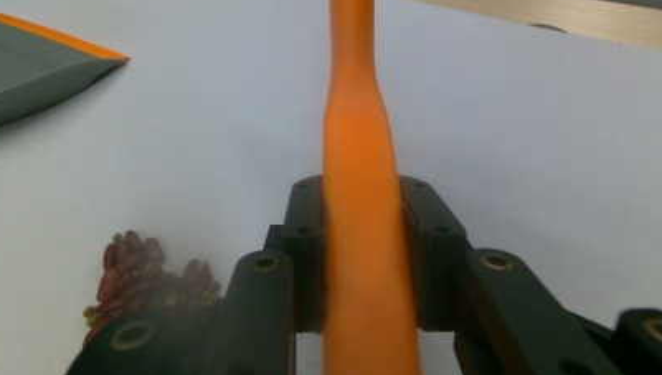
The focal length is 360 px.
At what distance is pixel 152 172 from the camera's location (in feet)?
0.702

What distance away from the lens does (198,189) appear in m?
0.204

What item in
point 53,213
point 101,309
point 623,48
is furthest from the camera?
point 623,48

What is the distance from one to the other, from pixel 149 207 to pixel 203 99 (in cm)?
9.0

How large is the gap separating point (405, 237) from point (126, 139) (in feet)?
0.700

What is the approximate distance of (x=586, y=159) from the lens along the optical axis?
201 mm

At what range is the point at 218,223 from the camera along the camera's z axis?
0.624 ft

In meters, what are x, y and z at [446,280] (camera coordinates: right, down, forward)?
(0.025, 0.020, 0.077)

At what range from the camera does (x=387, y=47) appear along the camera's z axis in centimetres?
27.2

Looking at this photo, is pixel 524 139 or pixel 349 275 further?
pixel 524 139

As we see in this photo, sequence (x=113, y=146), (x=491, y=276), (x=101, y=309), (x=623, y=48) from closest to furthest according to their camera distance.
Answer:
(x=491, y=276) → (x=101, y=309) → (x=113, y=146) → (x=623, y=48)

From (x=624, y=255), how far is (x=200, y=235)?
206 millimetres

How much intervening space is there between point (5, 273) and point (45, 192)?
5.1 cm

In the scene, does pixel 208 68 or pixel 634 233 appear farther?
pixel 208 68

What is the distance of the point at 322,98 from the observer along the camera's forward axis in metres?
0.243

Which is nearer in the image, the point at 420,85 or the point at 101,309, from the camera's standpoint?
the point at 101,309

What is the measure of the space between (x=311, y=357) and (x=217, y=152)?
13.1 cm

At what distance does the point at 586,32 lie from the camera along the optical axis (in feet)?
0.979

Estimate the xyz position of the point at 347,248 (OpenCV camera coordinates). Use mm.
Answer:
(4, 15, 86)

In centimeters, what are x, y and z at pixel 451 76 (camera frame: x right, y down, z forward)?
(8.3, -7.7, 24.8)

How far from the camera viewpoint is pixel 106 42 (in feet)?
0.994

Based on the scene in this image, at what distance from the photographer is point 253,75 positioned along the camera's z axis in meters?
0.262
